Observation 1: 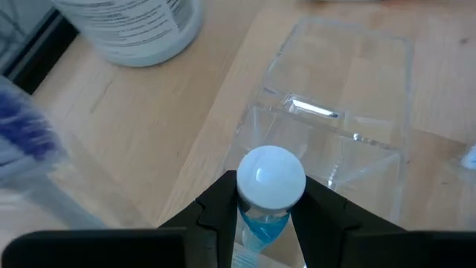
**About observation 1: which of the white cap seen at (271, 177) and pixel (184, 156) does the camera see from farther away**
Pixel (184, 156)

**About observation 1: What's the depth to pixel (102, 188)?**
17.8 centimeters

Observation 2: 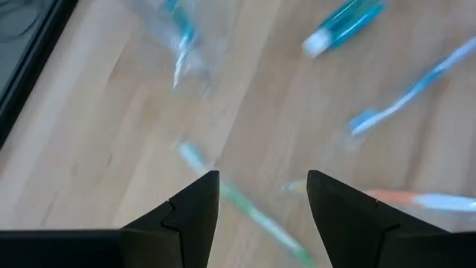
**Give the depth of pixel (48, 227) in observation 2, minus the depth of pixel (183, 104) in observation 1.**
9.8 centimeters

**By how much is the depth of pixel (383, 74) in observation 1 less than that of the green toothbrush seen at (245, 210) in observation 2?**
6.4 centimeters

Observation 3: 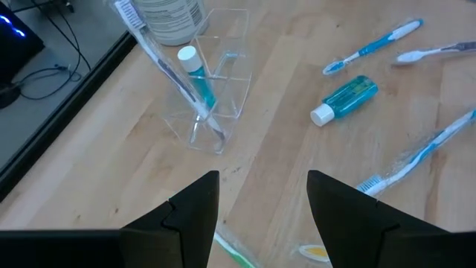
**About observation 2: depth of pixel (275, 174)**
26.1 centimeters

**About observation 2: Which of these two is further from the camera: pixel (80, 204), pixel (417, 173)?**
Pixel (80, 204)

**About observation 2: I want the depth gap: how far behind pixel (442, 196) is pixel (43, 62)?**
12.1 centimeters

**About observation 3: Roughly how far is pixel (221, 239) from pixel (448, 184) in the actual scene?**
24.6 centimeters

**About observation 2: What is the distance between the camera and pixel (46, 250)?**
3.6 centimeters

